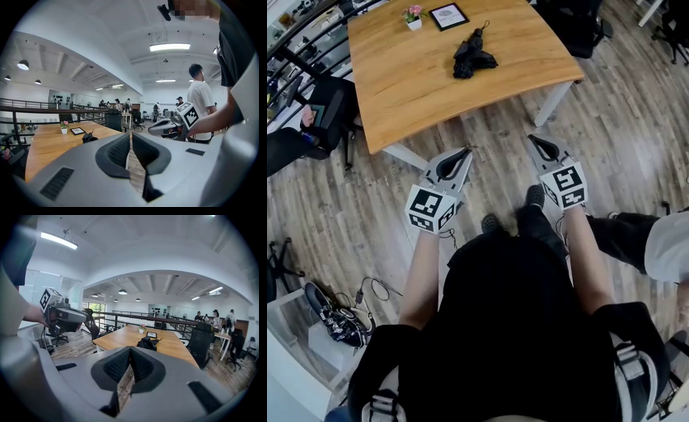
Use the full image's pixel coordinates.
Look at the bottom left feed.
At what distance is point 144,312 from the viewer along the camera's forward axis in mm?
6454

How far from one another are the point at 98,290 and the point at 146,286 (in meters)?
4.471

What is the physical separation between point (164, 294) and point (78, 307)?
22.645ft

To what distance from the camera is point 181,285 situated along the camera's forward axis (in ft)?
11.478

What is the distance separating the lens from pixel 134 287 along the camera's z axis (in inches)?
208.95

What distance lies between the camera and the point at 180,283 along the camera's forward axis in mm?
3360

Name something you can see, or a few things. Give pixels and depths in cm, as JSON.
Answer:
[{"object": "umbrella", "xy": [147, 343], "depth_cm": 51.8}]

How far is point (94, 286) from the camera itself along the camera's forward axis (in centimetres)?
232.9

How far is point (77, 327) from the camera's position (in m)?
0.166

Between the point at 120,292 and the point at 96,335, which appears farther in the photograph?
the point at 120,292

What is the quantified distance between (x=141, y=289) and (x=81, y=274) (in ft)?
16.374

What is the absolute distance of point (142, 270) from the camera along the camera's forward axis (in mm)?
1306

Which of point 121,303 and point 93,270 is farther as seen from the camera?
point 121,303

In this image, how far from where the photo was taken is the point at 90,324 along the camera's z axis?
1219mm

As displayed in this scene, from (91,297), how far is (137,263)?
5.252 metres

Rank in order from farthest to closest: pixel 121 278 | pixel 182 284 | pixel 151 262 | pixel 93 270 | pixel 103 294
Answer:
pixel 103 294
pixel 182 284
pixel 93 270
pixel 121 278
pixel 151 262

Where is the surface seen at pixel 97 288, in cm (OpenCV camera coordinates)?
(-312.0, -275.8, 509.2)

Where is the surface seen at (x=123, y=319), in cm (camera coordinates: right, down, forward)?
(-80.4, 20.2, 668.6)
